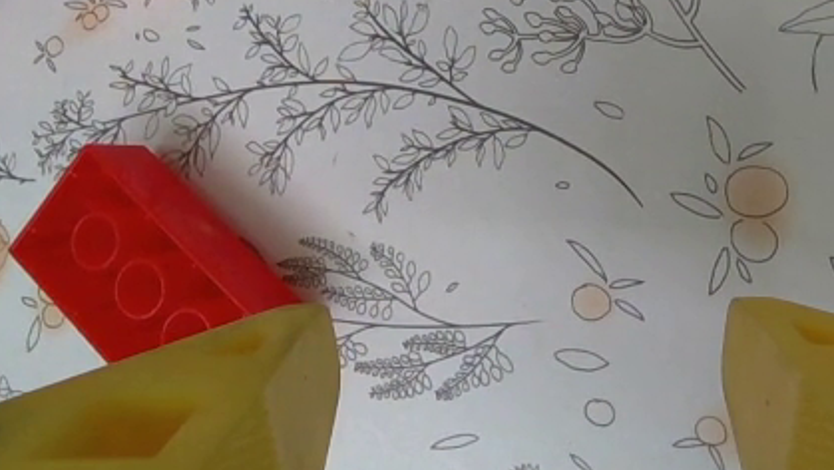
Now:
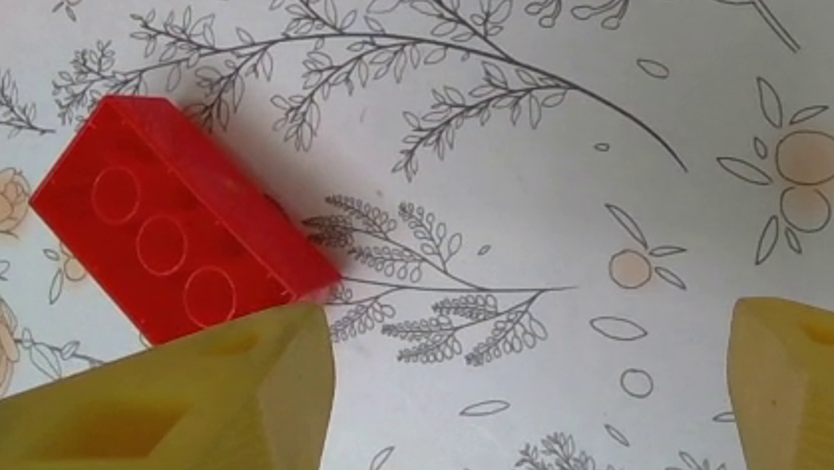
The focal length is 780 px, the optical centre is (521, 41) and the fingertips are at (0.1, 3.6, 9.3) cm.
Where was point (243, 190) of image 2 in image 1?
[219, 233]
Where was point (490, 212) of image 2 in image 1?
[457, 249]
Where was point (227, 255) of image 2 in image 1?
[204, 298]
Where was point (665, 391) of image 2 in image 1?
[627, 419]
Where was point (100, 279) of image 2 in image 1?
[79, 325]
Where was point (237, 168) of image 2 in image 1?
[214, 213]
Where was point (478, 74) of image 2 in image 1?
[445, 118]
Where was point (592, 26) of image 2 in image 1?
[551, 71]
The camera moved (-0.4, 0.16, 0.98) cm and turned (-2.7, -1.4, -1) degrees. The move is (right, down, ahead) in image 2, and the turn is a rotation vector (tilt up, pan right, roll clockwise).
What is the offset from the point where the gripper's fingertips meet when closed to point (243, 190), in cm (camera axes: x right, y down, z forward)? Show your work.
Match in image 1: (219, 233)
Lens distortion: small
With the camera's turn undone = (219, 233) rotated by (2.7, 1.4, 1) degrees = (241, 188)
Parallax in x = 241 - 243 = -2 px, too small to triangulate
Estimated depth ≈ 17.2 cm
Right of the camera = (x - centre x) * depth / focal length = (243 - 521) * 17.2 / 780 = -6.1 cm
Down from the camera = (y - centre y) * depth / focal length = (190 - 41) * 17.2 / 780 = 3.3 cm
From the fingertips = (right, down, depth) - fingertips = (-6.1, 3.3, 17.2) - (0.1, 3.6, 9.3) = (-6.2, -0.3, 7.9) cm
Between the fingers? no
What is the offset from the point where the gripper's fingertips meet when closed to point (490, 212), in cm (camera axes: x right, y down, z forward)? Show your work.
Match in image 1: (457, 249)
Lens distortion: small
With the camera's turn undone = (457, 249) rotated by (2.7, 1.4, 1) degrees = (474, 209)
Parallax in x = 474 - 490 = -16 px
Pixels from centre = 474 - 521 = -47 px
Depth = (focal length * move right - pixels from centre * move ahead) / parallax = (780 * (-0.4) - (-47) * 0.98) / (-16) = (-312 - (-46.06)) / (-16) = -265.94 / (-16) = 16.6 cm
Right of the camera = (x - centre x) * depth / focal length = (490 - 521) * 16.6 / 780 = -0.7 cm
Down from the camera = (y - centre y) * depth / focal length = (212 - 41) * 16.6 / 780 = 3.6 cm
From the fingertips = (right, down, depth) - fingertips = (-0.7, 3.6, 16.6) - (0.1, 3.6, 9.3) = (-0.8, 0.0, 7.3) cm
Between the fingers? no
